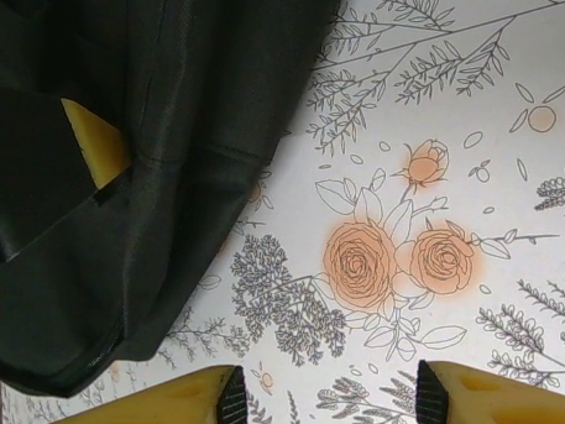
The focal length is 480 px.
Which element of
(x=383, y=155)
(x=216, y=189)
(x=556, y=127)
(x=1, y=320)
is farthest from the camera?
(x=1, y=320)

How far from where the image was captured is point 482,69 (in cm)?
17.4

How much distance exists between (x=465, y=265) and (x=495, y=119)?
0.185ft

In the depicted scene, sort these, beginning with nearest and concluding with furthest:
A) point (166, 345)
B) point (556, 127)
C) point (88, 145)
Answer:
point (556, 127) < point (88, 145) < point (166, 345)

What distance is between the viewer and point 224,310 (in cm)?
28.7

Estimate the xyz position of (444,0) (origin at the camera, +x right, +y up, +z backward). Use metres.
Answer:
(0.064, 0.084, -0.183)

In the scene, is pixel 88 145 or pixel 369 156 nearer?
pixel 88 145

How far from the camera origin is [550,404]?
0.07 m

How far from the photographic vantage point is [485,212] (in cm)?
17.5

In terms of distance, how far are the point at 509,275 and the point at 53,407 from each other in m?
0.46

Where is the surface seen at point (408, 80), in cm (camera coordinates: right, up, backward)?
(5.3, 5.5, -19.6)

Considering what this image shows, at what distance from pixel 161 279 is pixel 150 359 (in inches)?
4.33

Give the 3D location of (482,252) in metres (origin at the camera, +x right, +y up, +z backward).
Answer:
(0.076, -0.015, -0.176)

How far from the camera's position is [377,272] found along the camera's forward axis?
210 mm

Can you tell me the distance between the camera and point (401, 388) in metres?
0.20

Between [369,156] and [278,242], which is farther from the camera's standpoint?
[278,242]

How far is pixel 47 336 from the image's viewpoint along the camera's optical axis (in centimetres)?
26.5

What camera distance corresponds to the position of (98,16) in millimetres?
212

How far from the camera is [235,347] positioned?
28.2 cm

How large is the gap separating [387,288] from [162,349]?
19.0cm

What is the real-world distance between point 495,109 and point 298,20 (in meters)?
0.09

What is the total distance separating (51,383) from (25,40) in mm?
173
